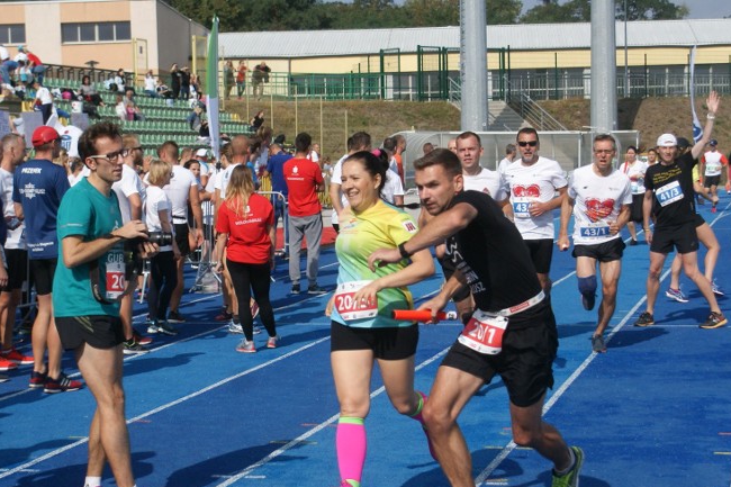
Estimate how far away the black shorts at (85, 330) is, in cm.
651.2
